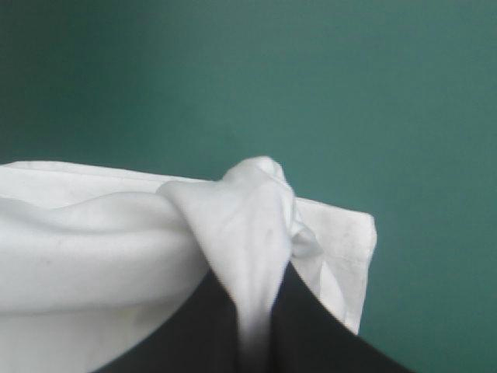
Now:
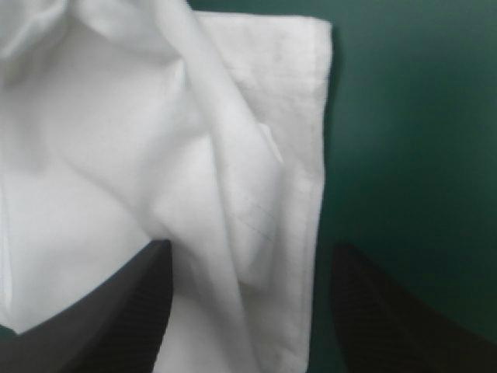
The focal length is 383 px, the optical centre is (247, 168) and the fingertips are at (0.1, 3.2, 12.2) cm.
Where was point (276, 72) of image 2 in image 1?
[341, 243]
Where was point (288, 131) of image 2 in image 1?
[343, 283]
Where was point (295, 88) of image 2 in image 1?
[356, 255]
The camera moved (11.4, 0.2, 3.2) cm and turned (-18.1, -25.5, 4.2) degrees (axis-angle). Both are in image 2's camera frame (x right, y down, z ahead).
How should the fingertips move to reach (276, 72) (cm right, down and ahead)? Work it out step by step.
Same point in image 1: (341, 243)
Lens distortion: small
Corrected for the turn = (341, 243) rotated by (18.1, 25.5, -4.2) degrees = (561, 106)
Disparity in x = 561 - 276 = 285 px
Pixels from centre = 561 - 247 = 314 px
Depth = (focal length · move right - pixels from centre · move ahead) / disparity = (383 · 11.4 - 314 · 3.2) / 285 = (4366.2 - 1004.8) / 285 = 3361.4 / 285 = 11.8 cm
Right of the camera = (x - centre x) · depth / focal length = (276 - 247) · 11.8 / 383 = 0.9 cm
Down from the camera = (y - centre y) · depth / focal length = (72 - 168) · 11.8 / 383 = -3.0 cm
Offset = (right, down, depth) - fingertips = (0.9, -3.0, 11.8) - (0.1, 3.2, 12.2) = (0.8, -6.2, -0.4) cm
Between the fingers? no
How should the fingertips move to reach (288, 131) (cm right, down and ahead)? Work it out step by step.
Same point in image 1: (343, 283)
Lens distortion: small
Corrected for the turn = (343, 283) rotated by (18.1, 25.5, -4.2) degrees = (560, 153)
Disparity in x = 560 - 288 = 272 px
Pixels from centre = 560 - 247 = 313 px
Depth = (focal length · move right - pixels from centre · move ahead) / disparity = (383 · 11.4 - 313 · 3.2) / 272 = (4366.2 - 1001.6) / 272 = 3364.6 / 272 = 12.4 cm
Right of the camera = (x - centre x) · depth / focal length = (288 - 247) · 12.4 / 383 = 1.3 cm
Down from the camera = (y - centre y) · depth / focal length = (131 - 168) · 12.4 / 383 = -1.2 cm
Offset = (right, down, depth) - fingertips = (1.3, -1.2, 12.4) - (0.1, 3.2, 12.2) = (1.2, -4.4, 0.2) cm
Between the fingers? no
